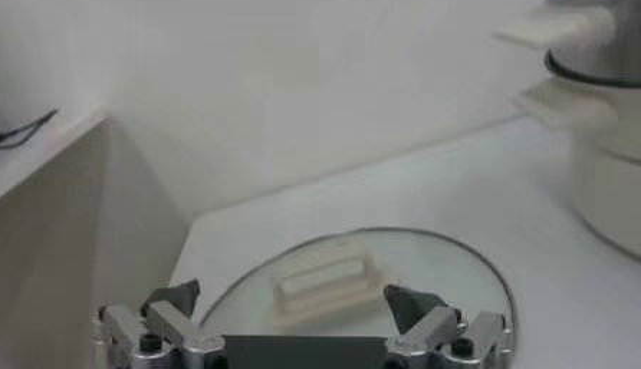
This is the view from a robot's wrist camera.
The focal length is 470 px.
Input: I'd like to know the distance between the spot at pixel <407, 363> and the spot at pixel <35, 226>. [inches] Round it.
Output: Best guess: 29 in.
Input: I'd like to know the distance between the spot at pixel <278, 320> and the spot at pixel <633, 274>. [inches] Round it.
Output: Best guess: 11 in.
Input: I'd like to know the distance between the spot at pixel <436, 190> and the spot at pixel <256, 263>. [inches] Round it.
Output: Best guess: 9 in.
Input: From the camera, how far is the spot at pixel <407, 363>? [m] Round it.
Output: It's roughly 0.15 m from the lens.
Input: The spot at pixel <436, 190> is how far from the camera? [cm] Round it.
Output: That's 57 cm.
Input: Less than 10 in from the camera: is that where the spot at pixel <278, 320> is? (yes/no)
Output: no
